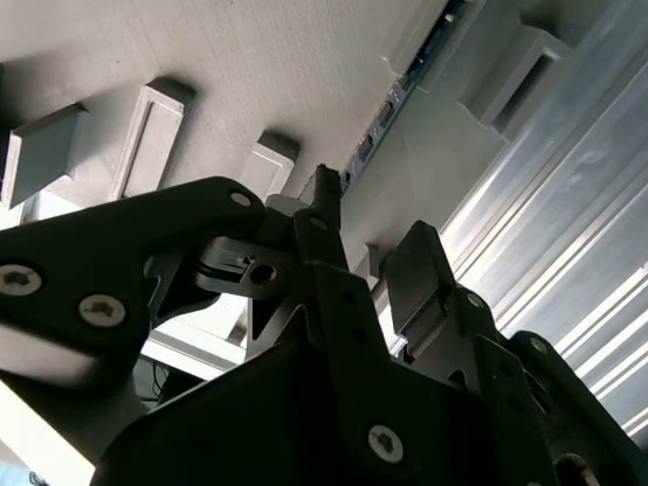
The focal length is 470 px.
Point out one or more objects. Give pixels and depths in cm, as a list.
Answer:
- ram [412, 73]: 15.7 cm

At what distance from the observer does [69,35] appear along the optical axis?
0.588ft

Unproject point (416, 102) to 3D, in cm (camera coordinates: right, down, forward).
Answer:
(3.7, -5.6, 18.3)

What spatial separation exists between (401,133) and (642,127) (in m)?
0.100

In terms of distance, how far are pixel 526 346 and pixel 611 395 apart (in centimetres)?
19.3

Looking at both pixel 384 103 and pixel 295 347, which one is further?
pixel 384 103

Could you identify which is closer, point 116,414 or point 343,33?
point 116,414

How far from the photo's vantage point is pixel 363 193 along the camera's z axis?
0.673 ft

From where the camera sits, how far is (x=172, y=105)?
0.179 meters

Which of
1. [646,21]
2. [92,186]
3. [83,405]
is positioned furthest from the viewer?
[92,186]

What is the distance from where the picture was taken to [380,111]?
7.05 inches

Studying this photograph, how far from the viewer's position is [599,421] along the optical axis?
0.325 feet

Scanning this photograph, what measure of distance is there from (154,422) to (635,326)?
0.257m

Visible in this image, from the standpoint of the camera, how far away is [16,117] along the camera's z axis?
19.8 centimetres

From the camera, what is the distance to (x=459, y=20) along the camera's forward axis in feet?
0.475

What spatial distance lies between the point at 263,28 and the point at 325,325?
132 millimetres

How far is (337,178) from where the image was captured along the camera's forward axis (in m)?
0.149

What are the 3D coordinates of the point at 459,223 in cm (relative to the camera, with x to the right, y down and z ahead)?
(6.3, -0.9, 21.4)
